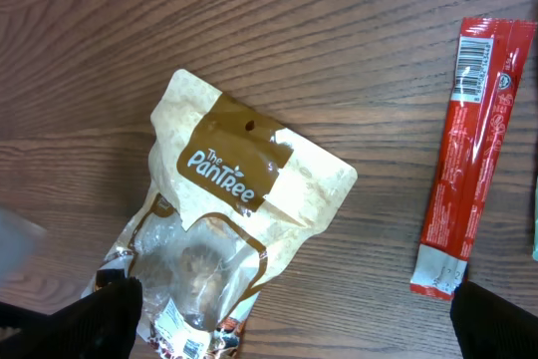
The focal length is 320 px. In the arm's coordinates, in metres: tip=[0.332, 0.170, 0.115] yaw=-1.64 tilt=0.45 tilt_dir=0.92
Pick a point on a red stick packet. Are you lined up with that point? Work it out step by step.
Red stick packet: at (495, 39)
Where the gripper would land: (371, 199)
Error right in the picture ≈ 0.060 m
Error up in the picture ≈ 0.091 m
Picture right, in the arm's axes = (cos(yaw), sin(yaw)) = (cos(-1.64), sin(-1.64)) = (-0.069, -0.998)
Picture up, in the arm's axes = (-sin(yaw), cos(yaw)) = (0.998, -0.069)
Move = error right × picture right + error up × picture up = 0.060 × (-0.069, -0.998) + 0.091 × (0.998, -0.069) = (0.087, -0.066) m
Target = tip + move = (0.332, 0.170) + (0.087, -0.066) = (0.419, 0.104) m
Length of the move = √(0.087² + (-0.066)²) = 0.109 m
Lined up (within 0.02 m)? 0.109 ≥ 0.02, so no
